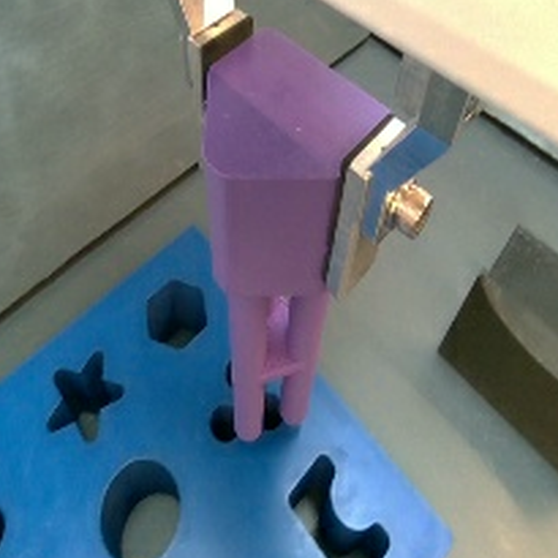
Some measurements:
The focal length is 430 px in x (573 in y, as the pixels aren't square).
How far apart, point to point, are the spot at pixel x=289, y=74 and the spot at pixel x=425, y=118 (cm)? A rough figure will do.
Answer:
They're about 5 cm apart.
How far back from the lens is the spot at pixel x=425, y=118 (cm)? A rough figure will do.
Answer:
Looks like 9 cm.
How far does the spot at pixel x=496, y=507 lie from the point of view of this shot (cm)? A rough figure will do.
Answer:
I'd estimate 29 cm.
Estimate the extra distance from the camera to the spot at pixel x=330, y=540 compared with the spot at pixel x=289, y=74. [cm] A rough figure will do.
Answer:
Estimated 12 cm.
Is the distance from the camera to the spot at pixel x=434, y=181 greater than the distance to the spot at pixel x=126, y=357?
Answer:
yep
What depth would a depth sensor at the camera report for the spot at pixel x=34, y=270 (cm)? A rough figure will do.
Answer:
It's 34 cm away.
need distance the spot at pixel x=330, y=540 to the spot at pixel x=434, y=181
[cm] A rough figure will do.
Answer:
The distance is about 29 cm.
